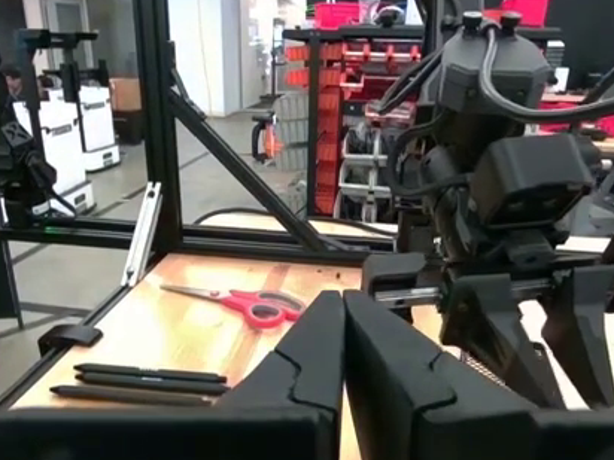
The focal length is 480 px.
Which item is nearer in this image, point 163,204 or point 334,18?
point 163,204

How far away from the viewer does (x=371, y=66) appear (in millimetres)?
2108

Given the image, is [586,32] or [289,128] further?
[586,32]

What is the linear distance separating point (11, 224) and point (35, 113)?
235.1 cm

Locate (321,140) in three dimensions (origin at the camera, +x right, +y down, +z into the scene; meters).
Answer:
(0.067, -0.441, 2.378)

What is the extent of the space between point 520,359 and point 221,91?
4729 millimetres

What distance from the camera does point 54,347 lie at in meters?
0.480

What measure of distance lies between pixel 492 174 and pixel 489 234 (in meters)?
0.035

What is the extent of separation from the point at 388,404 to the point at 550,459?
0.036 metres

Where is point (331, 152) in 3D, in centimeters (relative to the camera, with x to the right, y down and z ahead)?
(11.7, -37.8, 235.1)

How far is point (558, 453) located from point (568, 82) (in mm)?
4151

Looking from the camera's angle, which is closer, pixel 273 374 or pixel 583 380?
pixel 273 374

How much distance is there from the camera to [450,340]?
0.280 m

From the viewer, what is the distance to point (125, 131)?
13.033 ft

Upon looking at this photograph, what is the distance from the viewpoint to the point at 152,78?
615 mm

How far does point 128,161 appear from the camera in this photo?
3.944 m

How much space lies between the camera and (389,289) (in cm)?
27.3

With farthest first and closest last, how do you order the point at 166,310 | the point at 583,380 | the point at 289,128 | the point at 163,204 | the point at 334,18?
the point at 289,128 → the point at 334,18 → the point at 163,204 → the point at 166,310 → the point at 583,380

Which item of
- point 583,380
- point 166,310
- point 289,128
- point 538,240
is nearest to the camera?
point 583,380

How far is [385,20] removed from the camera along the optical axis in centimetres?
196.9

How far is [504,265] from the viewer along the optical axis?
0.891 feet

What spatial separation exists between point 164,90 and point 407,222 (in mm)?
369

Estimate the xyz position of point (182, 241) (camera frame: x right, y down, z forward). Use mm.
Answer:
(-183, 17, 702)
